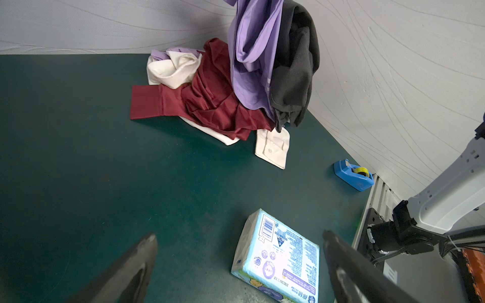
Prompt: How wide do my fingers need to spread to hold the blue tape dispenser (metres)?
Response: 0.066 m

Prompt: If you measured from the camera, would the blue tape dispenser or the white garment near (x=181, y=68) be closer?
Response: the white garment

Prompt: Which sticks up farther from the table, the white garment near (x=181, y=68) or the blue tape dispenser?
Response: the white garment

